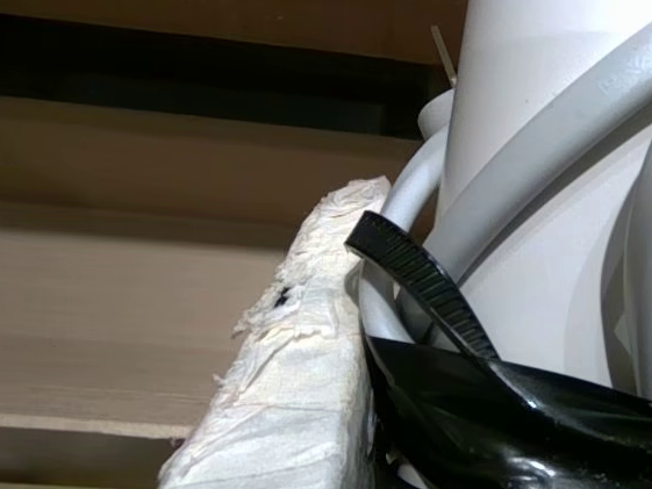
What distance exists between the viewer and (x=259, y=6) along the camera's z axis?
427 mm

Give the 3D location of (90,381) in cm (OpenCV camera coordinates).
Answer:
(-16.2, 9.7, 56.7)

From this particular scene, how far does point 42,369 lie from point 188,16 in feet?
0.910

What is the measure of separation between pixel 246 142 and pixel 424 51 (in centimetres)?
13.2

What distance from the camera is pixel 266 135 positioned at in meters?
0.506

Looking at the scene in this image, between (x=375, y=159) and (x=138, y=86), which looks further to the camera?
(x=138, y=86)

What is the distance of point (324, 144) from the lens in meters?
0.503

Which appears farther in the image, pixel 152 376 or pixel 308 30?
pixel 152 376

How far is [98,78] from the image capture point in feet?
2.083

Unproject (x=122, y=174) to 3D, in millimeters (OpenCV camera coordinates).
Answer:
(-138, -49, 559)

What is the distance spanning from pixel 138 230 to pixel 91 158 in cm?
8.0

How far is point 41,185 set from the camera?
23.12 inches

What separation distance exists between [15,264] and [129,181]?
10.7cm

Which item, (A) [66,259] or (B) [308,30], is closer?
(B) [308,30]

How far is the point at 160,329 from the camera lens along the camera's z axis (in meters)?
0.579

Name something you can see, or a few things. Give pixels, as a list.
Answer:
- hair dryer [609,2]

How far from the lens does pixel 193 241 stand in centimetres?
60.4

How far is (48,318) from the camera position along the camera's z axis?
0.580 meters
